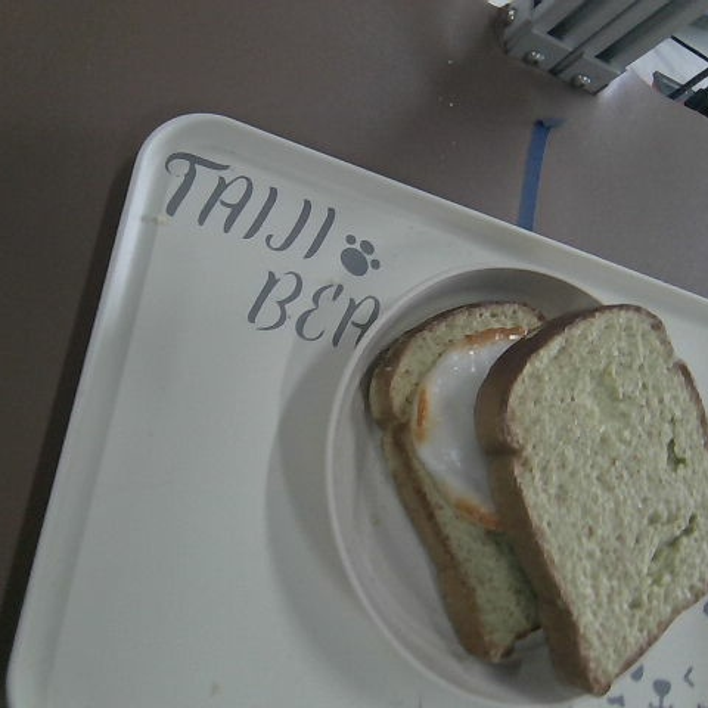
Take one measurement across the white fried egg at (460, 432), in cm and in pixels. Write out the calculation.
Actual span ≈ 7.2 cm
Edges: (451, 503), (473, 335)
Span in pixels = √((473 − 451)² + (503 − 335)²) = 169 px
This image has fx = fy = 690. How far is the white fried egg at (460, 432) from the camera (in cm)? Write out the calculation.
Distance = focal length × actual span / span in pixels = 690 × 7.2 / 169 = 29.4 cm
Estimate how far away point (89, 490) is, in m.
0.258
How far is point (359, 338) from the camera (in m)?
0.306
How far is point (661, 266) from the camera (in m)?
0.387
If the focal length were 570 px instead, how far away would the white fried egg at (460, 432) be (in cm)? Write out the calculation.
Distance = focal length × actual span / span in pixels = 570 × 7.2 / 169 = 24.3 cm
